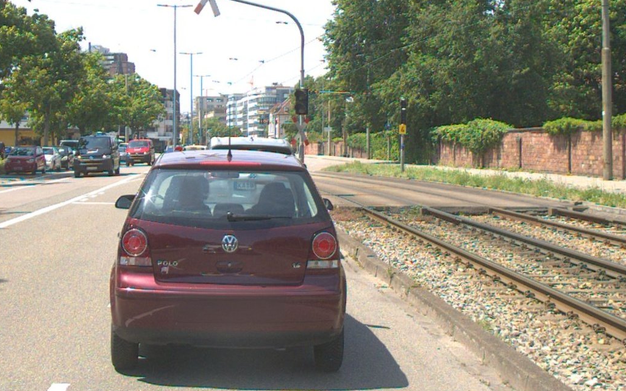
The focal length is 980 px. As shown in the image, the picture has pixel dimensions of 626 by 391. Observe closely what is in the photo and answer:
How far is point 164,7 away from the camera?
6328 cm

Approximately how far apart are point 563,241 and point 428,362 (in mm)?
9464

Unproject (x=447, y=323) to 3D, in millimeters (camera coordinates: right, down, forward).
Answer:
(1186, 1083, 8939)

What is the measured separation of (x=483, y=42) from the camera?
219 ft

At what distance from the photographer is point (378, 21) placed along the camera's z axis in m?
70.7

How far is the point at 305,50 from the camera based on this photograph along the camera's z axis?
95.9 feet

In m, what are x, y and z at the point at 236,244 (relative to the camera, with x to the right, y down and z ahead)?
(-0.49, 0.29, 6.22)

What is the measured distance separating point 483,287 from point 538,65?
212 ft

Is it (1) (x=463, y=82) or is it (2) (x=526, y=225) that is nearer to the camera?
(2) (x=526, y=225)

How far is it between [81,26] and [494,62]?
2913 cm

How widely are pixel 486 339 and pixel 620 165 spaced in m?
31.3

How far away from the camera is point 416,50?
70.2 metres

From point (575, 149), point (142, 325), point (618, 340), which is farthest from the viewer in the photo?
point (575, 149)

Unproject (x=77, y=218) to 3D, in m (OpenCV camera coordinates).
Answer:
(-4.76, 0.46, 19.69)

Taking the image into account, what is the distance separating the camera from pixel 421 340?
319 inches

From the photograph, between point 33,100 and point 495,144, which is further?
point 33,100

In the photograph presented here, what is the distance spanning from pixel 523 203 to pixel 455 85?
4242 cm

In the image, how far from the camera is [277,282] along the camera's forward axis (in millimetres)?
6282

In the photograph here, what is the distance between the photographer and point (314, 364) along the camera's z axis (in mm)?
6750

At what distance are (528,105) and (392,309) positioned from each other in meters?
65.5

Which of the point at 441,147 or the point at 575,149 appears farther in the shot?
the point at 441,147

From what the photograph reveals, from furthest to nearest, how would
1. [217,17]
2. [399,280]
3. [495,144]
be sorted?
1. [495,144]
2. [217,17]
3. [399,280]

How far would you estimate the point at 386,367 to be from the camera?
23.2ft
